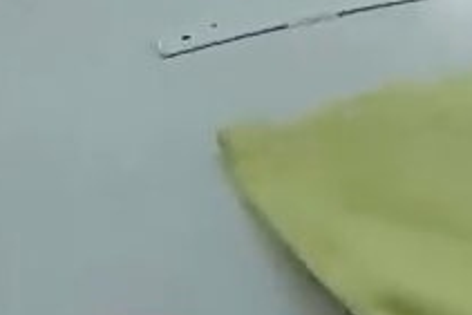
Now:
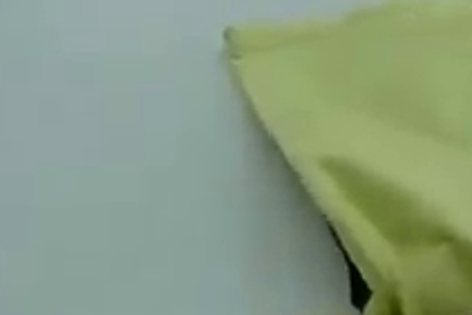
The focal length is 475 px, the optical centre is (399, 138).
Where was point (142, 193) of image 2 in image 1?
out of view
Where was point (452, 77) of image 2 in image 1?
[453, 175]
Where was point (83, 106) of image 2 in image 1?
[78, 217]
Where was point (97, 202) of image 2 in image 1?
out of view
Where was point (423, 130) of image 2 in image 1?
[440, 236]
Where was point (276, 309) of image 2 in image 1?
out of view
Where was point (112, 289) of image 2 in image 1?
out of view
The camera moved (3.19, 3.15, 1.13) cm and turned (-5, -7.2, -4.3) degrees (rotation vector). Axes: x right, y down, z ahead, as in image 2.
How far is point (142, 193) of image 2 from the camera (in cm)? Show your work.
Match in image 1: out of view, so can't triangulate
Estimated depth ≈ 18.7 cm
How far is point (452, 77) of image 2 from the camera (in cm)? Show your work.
Match in image 1: (453, 175)
Lens distortion: small
Without the rotation = (453, 175) rotated by (5, 7.2, 4.3) degrees = (513, 140)
Disparity in y = 140 - 77 = 63 px
Pixels from centre = 140 - 138 = 2 px
Depth = (focal length * move down - pixels from centre * move ahead) / disparity = (475 * 3.15 - 2 * 1.13) / 63 = (1496.25 - 2.26) / 63 = 1493.99 / 63 = 23.7 cm
